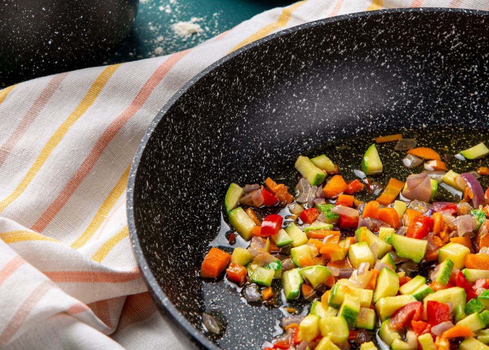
From one end to the other, the green zucchini piece seen at (408,246) is roughly 2.1 cm.
The green zucchini piece seen at (408,246) measures 1.1 cm across.
In this photo, of the diced red bell pepper seen at (406,315) and the diced carrot seen at (424,153), the one closer to the camera is the diced red bell pepper.
Lengthwise, the diced carrot seen at (424,153) comes in at around 2.0 cm.
